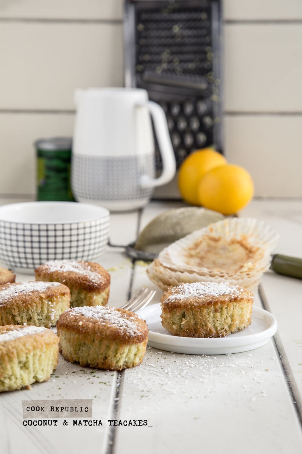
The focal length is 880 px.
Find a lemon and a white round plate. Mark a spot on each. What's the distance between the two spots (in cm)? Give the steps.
Lemon: pixel (226, 189), depth ≈ 109.1 cm
White round plate: pixel (211, 344), depth ≈ 70.0 cm
Offset across the image ≈ 14.7 cm
Depth offset = 109.1 − 70.0 = 39.1 cm
Total distance = √(offset across the image² + depth offset²) = √(14.7² + 39.1²) = 41.8 cm
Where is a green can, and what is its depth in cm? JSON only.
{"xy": [54, 168], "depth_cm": 117.2}
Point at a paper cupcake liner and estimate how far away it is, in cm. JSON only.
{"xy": [231, 238], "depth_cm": 87.8}
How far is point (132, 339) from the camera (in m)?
0.676
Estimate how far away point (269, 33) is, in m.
1.200
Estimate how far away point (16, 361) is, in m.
0.653
